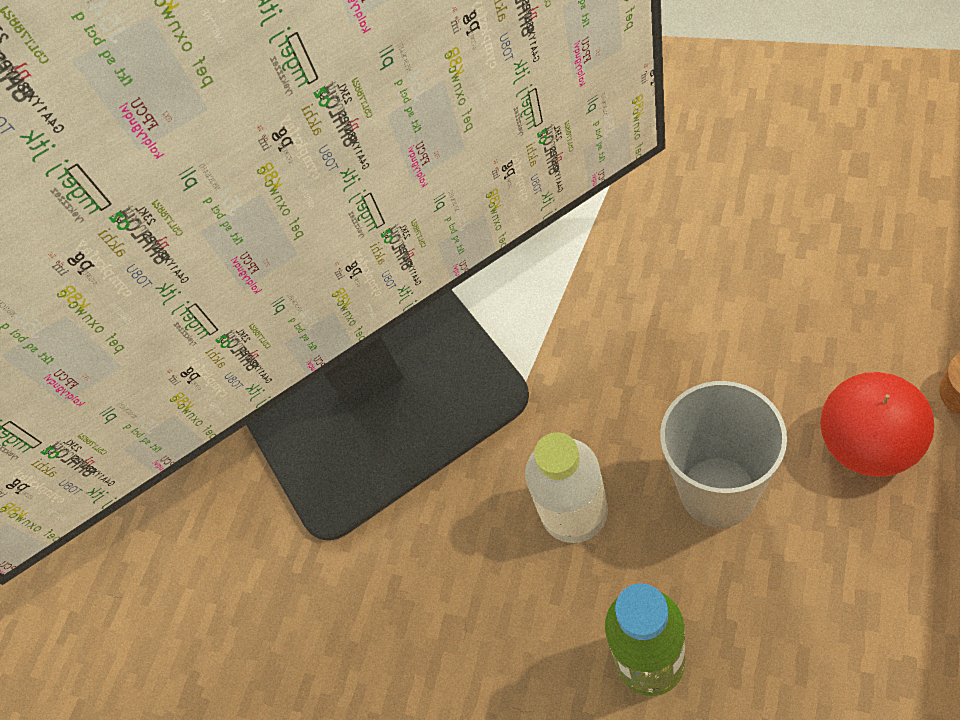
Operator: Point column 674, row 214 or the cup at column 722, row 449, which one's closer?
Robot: the cup at column 722, row 449
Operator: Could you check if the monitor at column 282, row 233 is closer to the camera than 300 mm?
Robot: no
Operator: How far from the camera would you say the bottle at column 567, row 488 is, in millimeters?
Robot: around 636 mm
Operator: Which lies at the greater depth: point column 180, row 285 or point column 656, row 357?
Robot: point column 656, row 357
